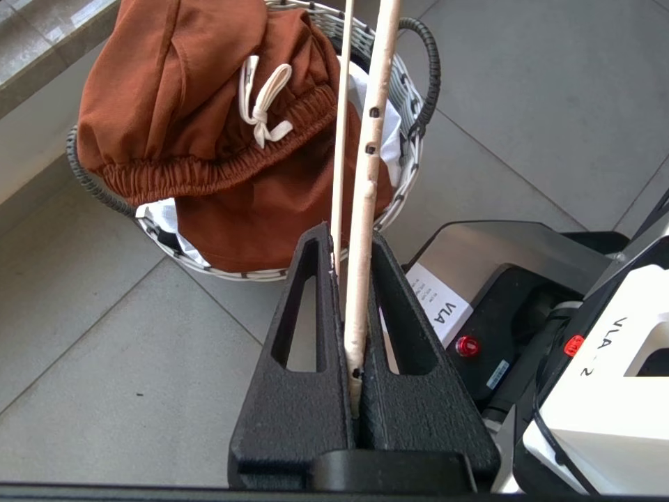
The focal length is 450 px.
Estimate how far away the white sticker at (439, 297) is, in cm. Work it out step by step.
Actual size ≈ 9.9 cm
Edge pixels: (420, 265), (459, 330)
Size in the image = √((459 − 420)² + (330 − 265)²) = 76 px
Depth = focal length × actual size / size in the image = 450 × 9.9 / 76 = 58.6 cm
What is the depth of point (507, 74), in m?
1.012
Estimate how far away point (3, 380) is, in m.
0.785
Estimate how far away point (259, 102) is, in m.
0.419
